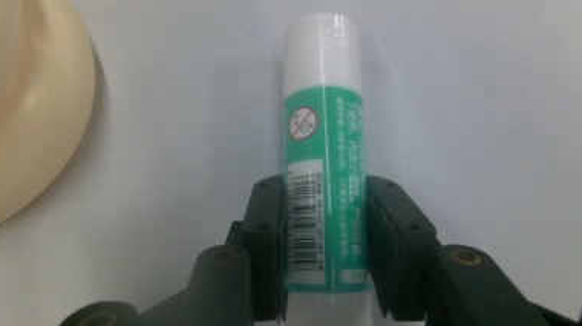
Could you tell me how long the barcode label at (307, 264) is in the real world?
2.7 cm
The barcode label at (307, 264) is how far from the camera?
7.2 cm
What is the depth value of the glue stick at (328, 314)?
6.9 cm
